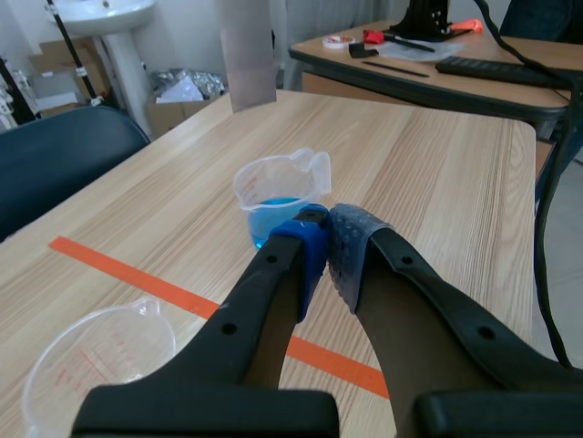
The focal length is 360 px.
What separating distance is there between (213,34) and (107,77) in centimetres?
72.4

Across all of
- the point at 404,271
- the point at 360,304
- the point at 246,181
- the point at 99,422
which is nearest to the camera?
the point at 99,422

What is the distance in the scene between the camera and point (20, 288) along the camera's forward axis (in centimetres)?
39.7

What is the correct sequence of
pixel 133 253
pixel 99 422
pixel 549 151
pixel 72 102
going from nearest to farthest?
pixel 99 422 → pixel 133 253 → pixel 549 151 → pixel 72 102

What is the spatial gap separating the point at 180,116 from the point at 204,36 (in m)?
0.524

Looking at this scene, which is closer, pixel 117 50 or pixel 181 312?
pixel 181 312

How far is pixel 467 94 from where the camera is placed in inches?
26.04

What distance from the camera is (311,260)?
8.8cm

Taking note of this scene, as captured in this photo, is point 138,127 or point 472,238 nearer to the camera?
point 472,238

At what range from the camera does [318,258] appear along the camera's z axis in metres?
0.094

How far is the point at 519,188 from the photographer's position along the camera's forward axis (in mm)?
475

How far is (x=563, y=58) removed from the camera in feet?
2.724

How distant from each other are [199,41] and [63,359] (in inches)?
93.66

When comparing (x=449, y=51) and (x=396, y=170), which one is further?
(x=449, y=51)

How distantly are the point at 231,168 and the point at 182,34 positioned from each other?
81.03 inches

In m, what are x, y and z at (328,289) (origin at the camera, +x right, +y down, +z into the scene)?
(0.035, 0.066, 0.367)

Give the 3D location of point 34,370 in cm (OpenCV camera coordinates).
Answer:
(-16.6, 9.3, 22.7)

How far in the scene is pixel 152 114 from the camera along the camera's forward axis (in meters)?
2.188

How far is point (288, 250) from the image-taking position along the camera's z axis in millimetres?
78

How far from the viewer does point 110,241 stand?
449mm

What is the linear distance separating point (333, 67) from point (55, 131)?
61.2 centimetres

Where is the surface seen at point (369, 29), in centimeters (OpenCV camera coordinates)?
(23.4, -61.2, 111.2)

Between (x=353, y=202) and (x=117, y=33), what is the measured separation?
2.197 m
